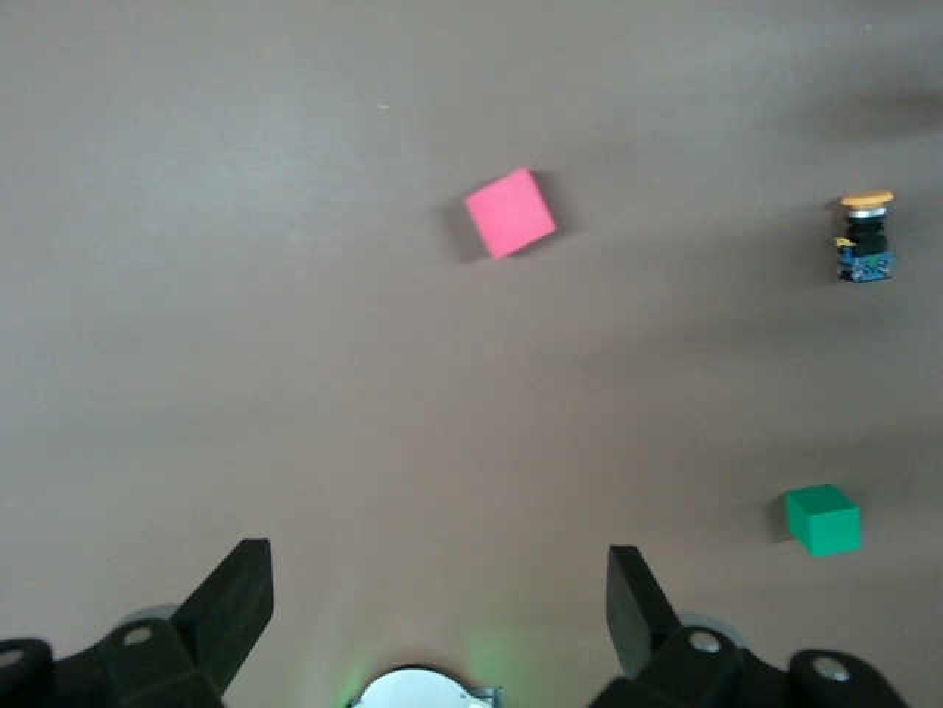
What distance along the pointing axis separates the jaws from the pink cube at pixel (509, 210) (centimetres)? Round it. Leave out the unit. 34
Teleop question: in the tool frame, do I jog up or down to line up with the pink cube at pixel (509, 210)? up
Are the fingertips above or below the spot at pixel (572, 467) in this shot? below
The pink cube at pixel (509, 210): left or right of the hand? right
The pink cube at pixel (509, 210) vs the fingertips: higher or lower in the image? higher
